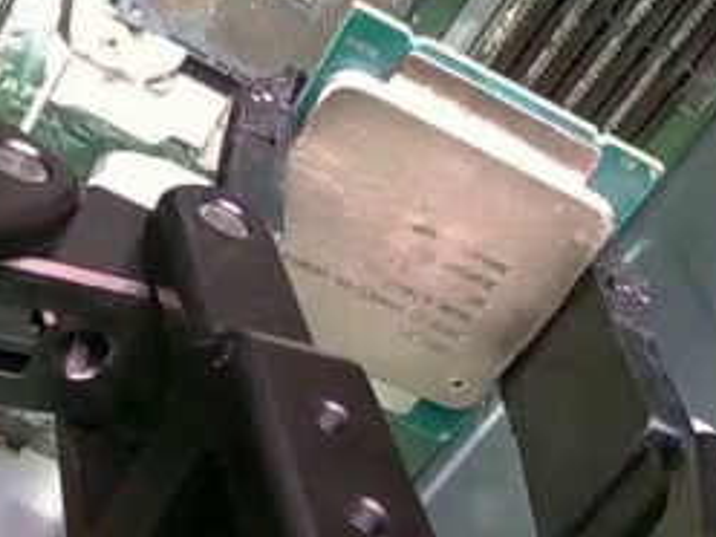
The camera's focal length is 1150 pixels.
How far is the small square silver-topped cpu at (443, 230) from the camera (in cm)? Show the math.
True span ≈ 4.2 cm
Edges: (290, 147), (564, 297)
Span in pixels = √((564 − 290)² + (297 − 147)²) = 312 px
Distance from the camera = focal length × true span / span in pixels = 1150 × 4.2 / 312 = 15.5 cm
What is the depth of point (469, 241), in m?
0.148
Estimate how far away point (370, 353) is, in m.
0.158
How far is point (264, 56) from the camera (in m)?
0.227
